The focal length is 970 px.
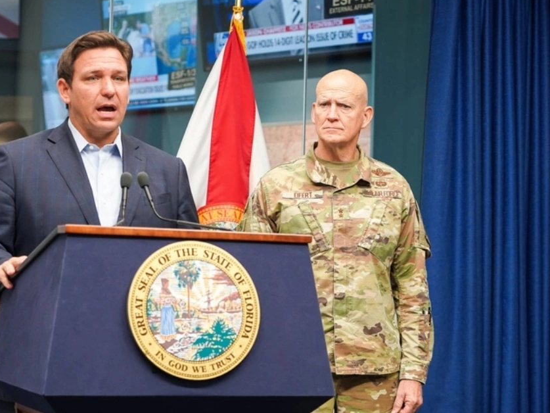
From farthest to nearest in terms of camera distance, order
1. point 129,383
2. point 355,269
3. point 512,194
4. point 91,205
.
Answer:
point 512,194 > point 355,269 > point 91,205 > point 129,383

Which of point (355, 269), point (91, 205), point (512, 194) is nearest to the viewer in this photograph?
point (91, 205)

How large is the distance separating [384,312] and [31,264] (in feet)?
4.09

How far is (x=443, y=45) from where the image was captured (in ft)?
14.6

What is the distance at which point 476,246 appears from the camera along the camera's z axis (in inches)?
174

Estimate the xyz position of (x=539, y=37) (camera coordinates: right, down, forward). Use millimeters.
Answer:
(1248, -797, 4583)

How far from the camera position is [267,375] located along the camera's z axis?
5.20 feet

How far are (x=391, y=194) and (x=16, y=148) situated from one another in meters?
1.12

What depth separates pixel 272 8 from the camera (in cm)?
484

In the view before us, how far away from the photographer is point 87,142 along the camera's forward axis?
2.15 meters

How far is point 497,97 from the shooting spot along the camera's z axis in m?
4.49

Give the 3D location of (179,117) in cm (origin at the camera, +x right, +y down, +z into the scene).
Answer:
(-46, -43, 465)

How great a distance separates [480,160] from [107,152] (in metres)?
2.68

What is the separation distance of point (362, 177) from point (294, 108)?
2088mm

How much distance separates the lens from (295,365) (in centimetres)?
162

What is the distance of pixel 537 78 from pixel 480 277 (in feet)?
3.21

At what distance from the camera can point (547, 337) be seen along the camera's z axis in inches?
177

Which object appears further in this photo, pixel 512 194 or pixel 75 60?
pixel 512 194

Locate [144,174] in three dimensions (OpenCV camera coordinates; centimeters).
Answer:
(-24, -6, 179)

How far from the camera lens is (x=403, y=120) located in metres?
4.77

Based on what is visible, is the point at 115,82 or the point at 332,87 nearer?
the point at 115,82

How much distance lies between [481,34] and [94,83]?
2809mm

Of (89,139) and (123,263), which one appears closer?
(123,263)
